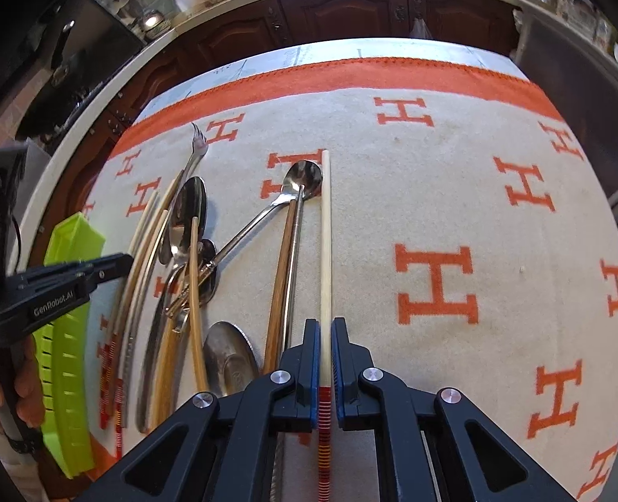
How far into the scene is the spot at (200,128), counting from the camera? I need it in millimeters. 243 millimeters.
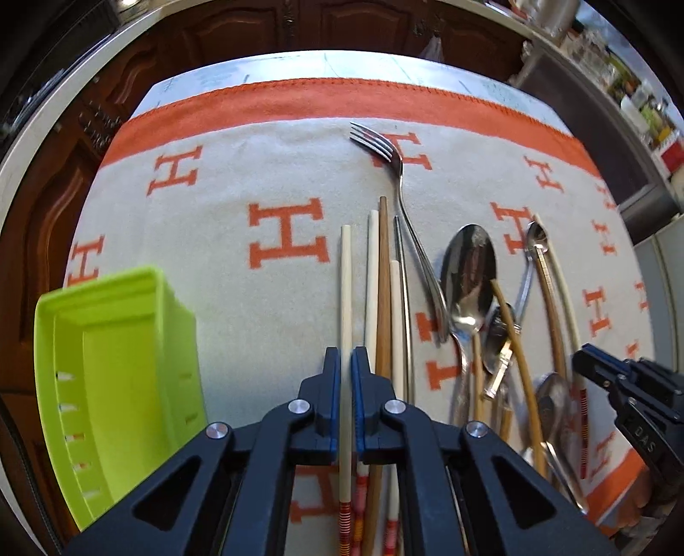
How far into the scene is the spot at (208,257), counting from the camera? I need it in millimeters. 144 millimeters.
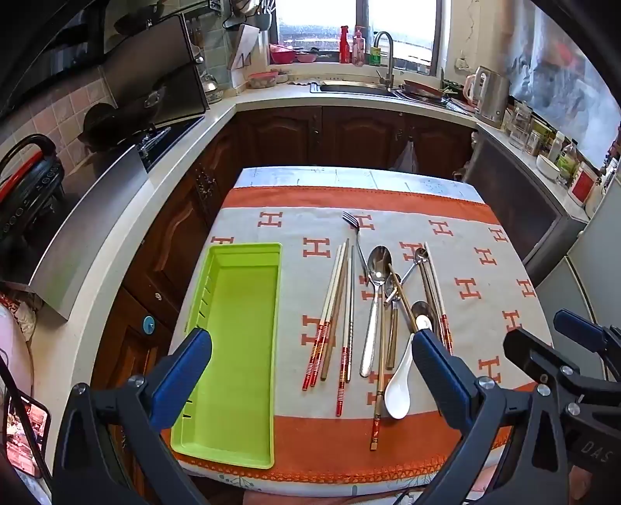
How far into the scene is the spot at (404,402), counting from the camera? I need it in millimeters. 239 millimeters.
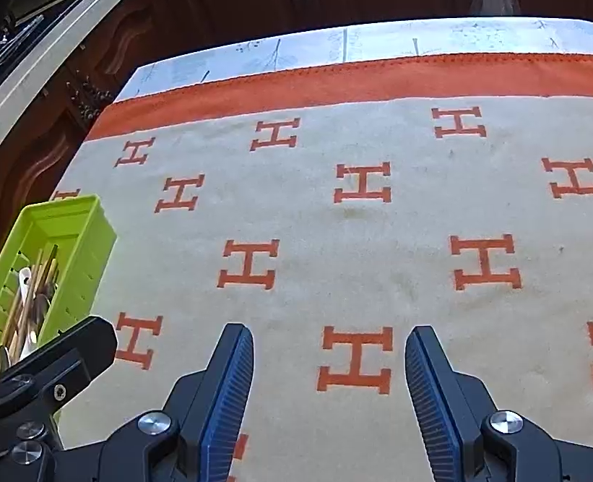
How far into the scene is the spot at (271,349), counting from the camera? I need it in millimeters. 292 millimeters.
